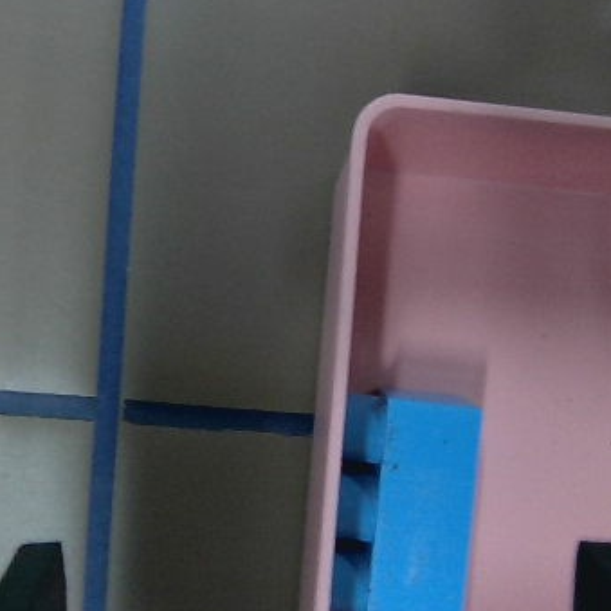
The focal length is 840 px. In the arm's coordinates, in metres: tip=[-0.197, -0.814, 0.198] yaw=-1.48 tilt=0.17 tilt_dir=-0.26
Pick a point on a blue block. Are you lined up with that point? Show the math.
Blue block: at (413, 574)
Where the gripper would land: (266, 409)
Offset right in the image ~ 0.054 m
Offset up in the image ~ -0.061 m
Image right, in the arm's axes = (cos(yaw), sin(yaw)) = (cos(-1.48), sin(-1.48)) = (0.091, -0.996)
Image up, in the arm's axes = (-sin(yaw), cos(yaw)) = (0.996, 0.091)
Move = offset right * image right + offset up * image up = 0.054 * (0.091, -0.996) + (-0.061) * (0.996, 0.091) = (-0.056, -0.059) m
Goal = tip + move = (-0.197, -0.814) + (-0.056, -0.059) = (-0.253, -0.873) m
Distance to move = sqrt((-0.056)**2 + (-0.059)**2) = 0.081 m
Lined up (within 0.02 m)? 0.081 >= 0.02, so no
